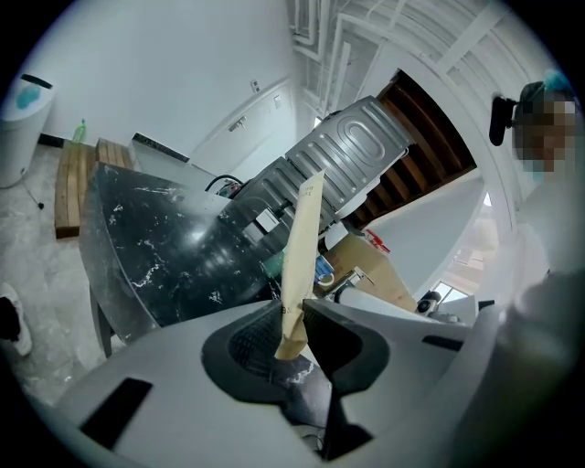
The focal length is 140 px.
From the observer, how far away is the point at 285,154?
29.56 inches

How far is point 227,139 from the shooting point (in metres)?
1.81

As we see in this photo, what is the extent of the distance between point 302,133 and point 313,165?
122.78 inches

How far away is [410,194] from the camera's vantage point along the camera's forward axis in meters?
1.48

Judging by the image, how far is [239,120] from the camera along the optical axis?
1.65 m

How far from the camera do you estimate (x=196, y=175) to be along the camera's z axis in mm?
1735

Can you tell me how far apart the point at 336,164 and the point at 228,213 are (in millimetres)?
691

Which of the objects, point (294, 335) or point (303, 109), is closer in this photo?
point (294, 335)

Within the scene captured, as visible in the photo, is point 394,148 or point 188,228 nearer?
point 188,228

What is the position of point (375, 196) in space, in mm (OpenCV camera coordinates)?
(1237, -573, 1857)

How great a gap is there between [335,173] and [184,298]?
832mm

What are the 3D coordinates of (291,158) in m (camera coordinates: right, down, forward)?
(-0.011, -0.442, 0.745)

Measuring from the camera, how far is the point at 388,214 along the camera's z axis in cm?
202.1

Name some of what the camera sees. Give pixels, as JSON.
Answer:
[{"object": "tube", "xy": [300, 237]}]

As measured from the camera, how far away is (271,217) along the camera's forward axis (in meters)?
0.44

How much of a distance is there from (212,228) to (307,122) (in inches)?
135.93

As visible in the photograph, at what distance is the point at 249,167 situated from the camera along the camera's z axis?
291.2 cm

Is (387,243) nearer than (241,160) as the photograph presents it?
Yes
